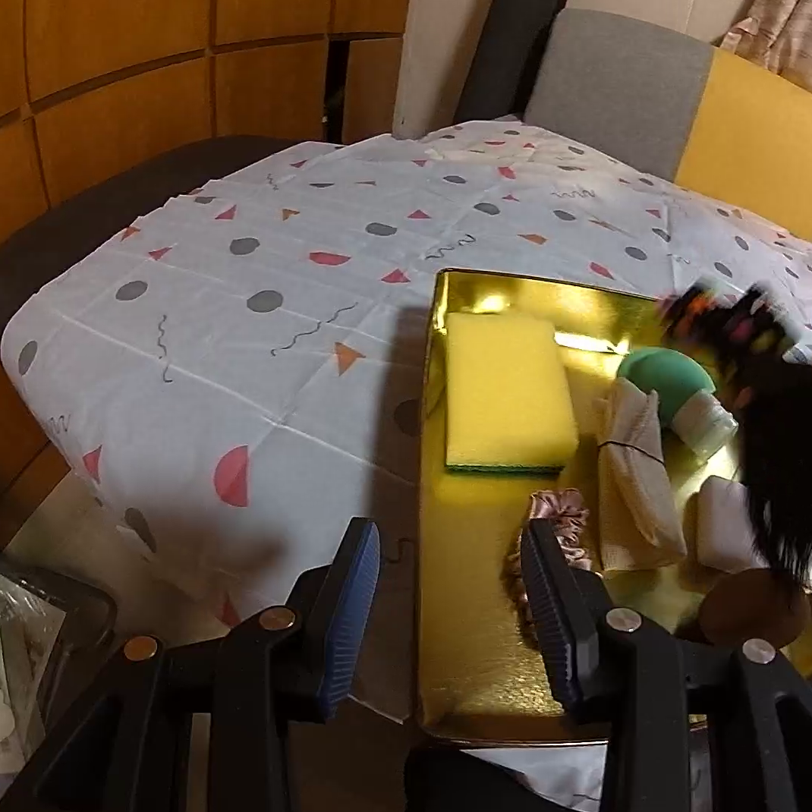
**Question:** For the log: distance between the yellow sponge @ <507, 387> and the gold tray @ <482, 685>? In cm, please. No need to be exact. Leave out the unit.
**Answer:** 16

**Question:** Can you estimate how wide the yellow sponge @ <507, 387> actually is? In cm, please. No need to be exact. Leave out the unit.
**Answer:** 7

